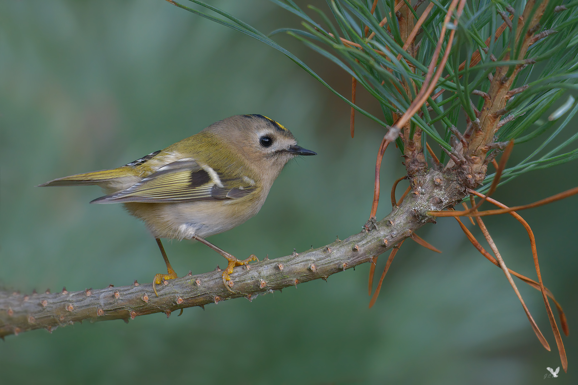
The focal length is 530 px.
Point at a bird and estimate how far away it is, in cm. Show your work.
Location: (200, 183)
Edge pixels: (39, 185), (316, 153)
Size in the image = √((316 - 39)² + (185 - 153)²) = 279 px
Real size ≈ 8.6 cm
Distance from the camera = focal length × real size / size in the image = 530 × 8.6 / 279 = 16.3 cm
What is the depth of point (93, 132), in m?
0.144
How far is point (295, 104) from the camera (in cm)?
16.7
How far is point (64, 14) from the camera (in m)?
0.143
